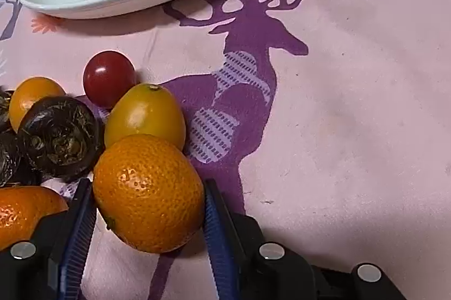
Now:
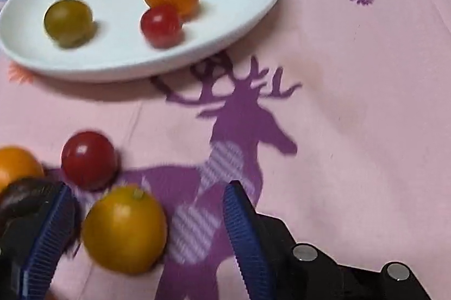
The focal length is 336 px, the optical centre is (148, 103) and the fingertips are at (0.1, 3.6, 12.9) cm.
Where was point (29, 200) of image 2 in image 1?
[51, 115]
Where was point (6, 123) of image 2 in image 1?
[32, 67]
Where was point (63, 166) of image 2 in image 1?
[86, 90]
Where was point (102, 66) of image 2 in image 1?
out of view
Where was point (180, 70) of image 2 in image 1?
out of view
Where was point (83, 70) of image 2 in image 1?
[100, 3]
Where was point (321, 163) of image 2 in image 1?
[334, 59]
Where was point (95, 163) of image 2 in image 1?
[116, 80]
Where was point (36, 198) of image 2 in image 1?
[57, 113]
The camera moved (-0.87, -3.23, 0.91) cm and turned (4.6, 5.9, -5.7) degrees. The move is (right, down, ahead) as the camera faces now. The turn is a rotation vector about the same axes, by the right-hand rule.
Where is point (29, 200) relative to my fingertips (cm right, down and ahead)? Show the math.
In image 1: (51, 115)
Lens distortion: too large to triangulate
Depth by eye ≈ 14.3 cm
Right of the camera ≈ -5.5 cm
Down from the camera ≈ 4.5 cm
Offset = (right, down, depth) - fingertips = (-5.5, 4.5, 14.3) - (0.1, 3.6, 12.9) = (-5.6, 0.9, 1.4) cm
Between the fingers? no
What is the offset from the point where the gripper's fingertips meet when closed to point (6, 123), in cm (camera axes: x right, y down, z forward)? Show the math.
In image 1: (32, 67)
Lens distortion: too large to triangulate
Depth by eye ≈ 22.7 cm
Right of the camera ≈ -10.3 cm
Down from the camera ≈ 1.5 cm
Offset = (right, down, depth) - fingertips = (-10.3, 1.5, 22.7) - (0.1, 3.6, 12.9) = (-10.4, -2.1, 9.8) cm
Between the fingers? no
